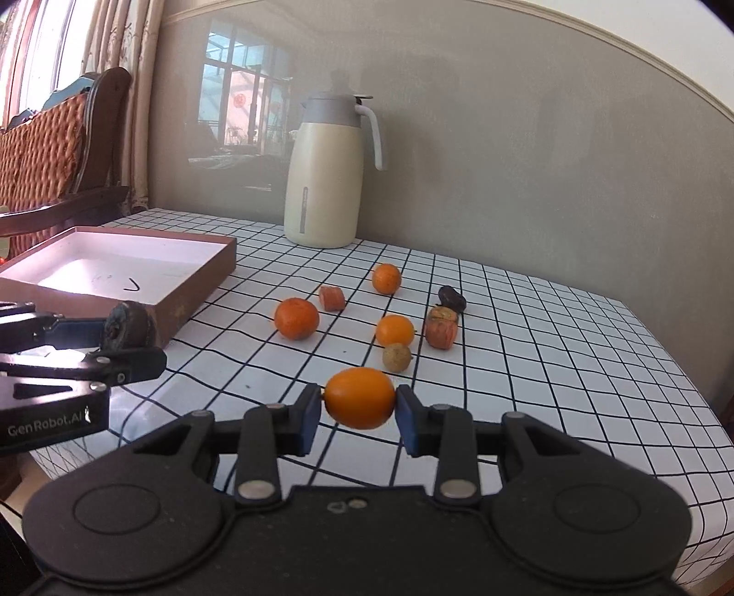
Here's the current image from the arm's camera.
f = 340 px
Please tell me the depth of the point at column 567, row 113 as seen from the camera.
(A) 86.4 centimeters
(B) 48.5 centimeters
(B) 48.5 centimeters

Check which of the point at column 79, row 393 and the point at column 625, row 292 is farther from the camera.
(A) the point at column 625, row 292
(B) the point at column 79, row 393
(A) the point at column 625, row 292

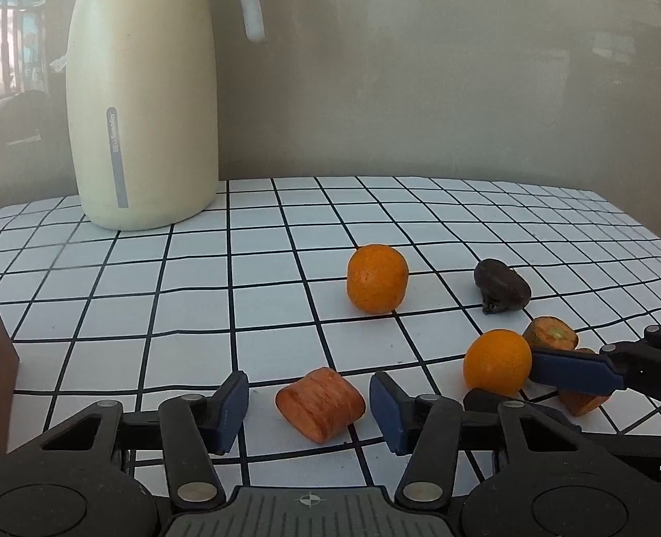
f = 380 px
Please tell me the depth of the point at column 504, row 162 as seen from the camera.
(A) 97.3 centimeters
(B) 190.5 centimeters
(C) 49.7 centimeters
(C) 49.7 centimeters

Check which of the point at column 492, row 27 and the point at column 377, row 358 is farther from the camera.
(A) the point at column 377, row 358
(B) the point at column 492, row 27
(B) the point at column 492, row 27

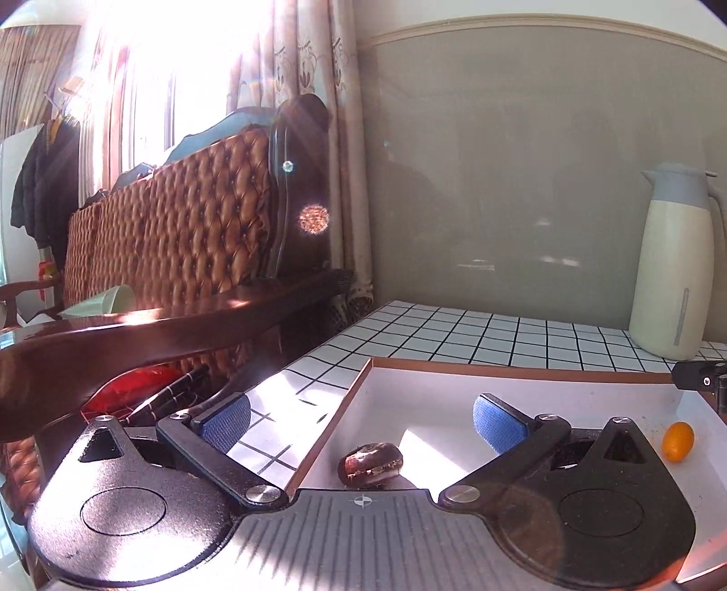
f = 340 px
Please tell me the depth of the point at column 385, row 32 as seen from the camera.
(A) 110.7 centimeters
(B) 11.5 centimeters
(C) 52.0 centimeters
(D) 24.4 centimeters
(C) 52.0 centimeters

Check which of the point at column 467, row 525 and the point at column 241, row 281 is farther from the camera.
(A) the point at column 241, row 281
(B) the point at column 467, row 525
(A) the point at column 241, row 281

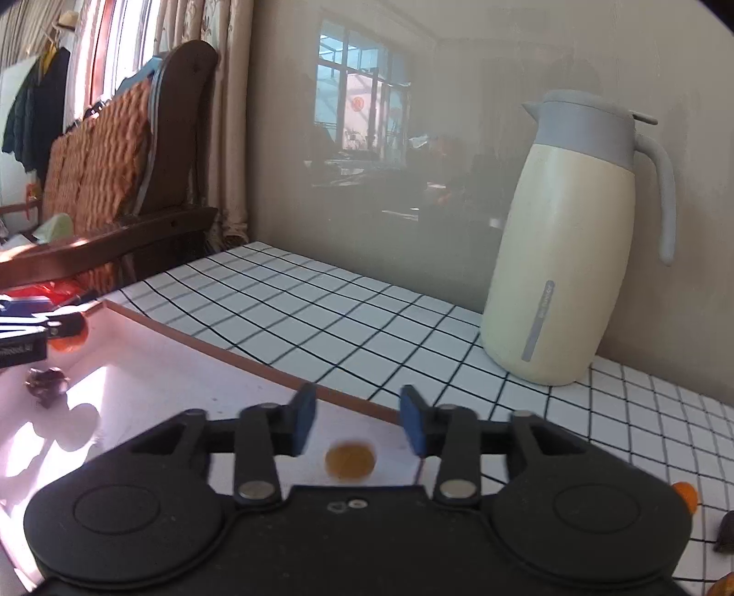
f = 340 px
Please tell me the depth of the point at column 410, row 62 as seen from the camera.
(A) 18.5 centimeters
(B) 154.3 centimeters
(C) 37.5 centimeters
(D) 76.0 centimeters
(C) 37.5 centimeters

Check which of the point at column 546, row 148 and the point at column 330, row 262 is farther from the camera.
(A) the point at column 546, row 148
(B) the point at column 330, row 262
(B) the point at column 330, row 262

